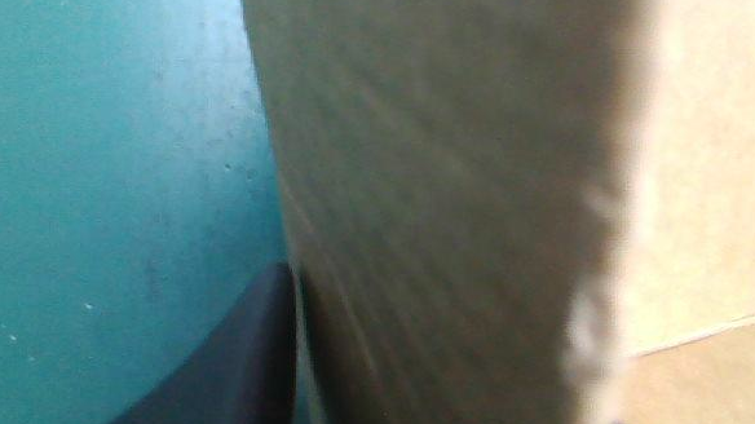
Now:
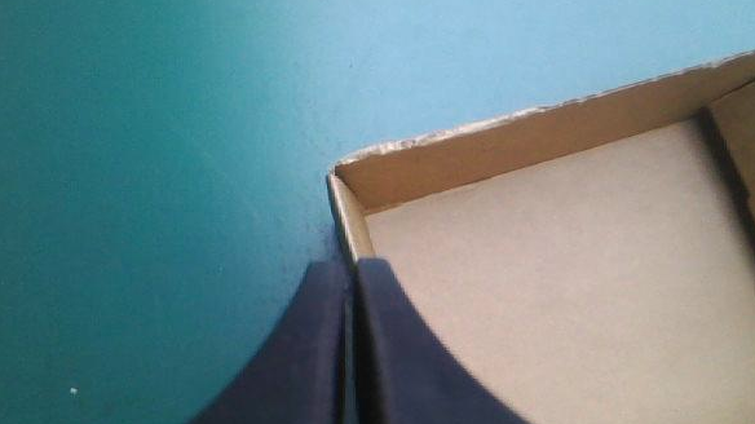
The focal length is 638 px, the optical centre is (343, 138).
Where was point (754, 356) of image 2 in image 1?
out of view
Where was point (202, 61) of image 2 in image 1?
out of view
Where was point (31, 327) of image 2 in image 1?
out of view
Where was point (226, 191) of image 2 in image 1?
out of view
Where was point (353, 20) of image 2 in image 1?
out of view
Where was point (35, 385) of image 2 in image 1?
out of view
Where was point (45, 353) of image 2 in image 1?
out of view
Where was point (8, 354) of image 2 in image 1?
out of view
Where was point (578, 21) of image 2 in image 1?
out of view
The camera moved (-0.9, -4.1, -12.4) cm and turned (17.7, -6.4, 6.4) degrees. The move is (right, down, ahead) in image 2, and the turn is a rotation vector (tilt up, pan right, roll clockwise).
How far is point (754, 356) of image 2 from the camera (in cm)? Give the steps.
Match in image 1: out of view, so can't triangulate
Depth by eye ≈ 36.4 cm
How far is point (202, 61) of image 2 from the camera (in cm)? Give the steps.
Match in image 1: out of view, so can't triangulate
Depth by eye ≈ 43.7 cm
